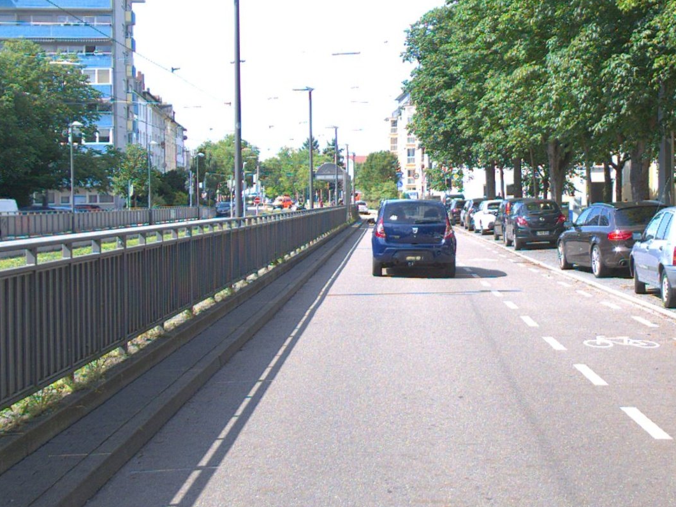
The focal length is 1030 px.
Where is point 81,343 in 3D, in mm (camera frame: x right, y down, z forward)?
(-1750, 585, 7266)

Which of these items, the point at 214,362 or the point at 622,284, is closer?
the point at 214,362

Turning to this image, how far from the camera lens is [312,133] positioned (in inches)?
1255

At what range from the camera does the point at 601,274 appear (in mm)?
20012

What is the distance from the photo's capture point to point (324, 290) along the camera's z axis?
688 inches

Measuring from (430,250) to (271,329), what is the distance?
26.3ft

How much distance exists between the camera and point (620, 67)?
23.8 meters

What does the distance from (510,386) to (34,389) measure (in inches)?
154

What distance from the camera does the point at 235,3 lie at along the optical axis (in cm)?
1605

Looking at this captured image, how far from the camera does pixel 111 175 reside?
80851mm

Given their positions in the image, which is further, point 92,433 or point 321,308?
point 321,308

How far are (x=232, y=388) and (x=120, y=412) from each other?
1559 mm

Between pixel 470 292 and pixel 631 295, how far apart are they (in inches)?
103

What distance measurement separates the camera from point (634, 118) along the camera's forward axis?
28483 mm

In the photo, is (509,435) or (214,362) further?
(214,362)

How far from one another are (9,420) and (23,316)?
1.91ft

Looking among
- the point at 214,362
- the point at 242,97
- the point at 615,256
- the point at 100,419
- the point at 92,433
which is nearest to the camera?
the point at 92,433

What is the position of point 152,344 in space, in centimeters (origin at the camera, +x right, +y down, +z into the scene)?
(-160, 74, 911)

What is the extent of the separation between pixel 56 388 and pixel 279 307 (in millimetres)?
7501

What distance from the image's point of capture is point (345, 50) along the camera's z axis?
151ft

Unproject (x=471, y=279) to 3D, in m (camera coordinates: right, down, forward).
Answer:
(2.60, 0.48, 19.96)

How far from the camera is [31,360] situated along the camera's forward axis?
6325 millimetres

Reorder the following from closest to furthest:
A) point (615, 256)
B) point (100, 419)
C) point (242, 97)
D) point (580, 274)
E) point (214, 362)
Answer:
1. point (100, 419)
2. point (214, 362)
3. point (242, 97)
4. point (615, 256)
5. point (580, 274)
